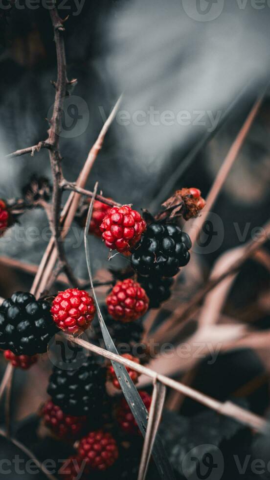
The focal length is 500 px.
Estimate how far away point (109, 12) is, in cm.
21.8
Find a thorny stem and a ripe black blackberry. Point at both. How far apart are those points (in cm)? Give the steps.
Thorny stem: at (56, 142), depth ~ 15.1 cm
Ripe black blackberry: at (78, 387), depth ~ 16.3 cm
Difference in the image plane ~ 7.8 cm
Depth difference = 16.3 - 15.1 = 1.2 cm
Straight-line distance = sqrt(difference in the image plane**2 + depth difference**2) = sqrt(7.8**2 + 1.2**2) = 7.9 cm
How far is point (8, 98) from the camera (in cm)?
23.7
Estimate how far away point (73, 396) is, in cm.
16.3
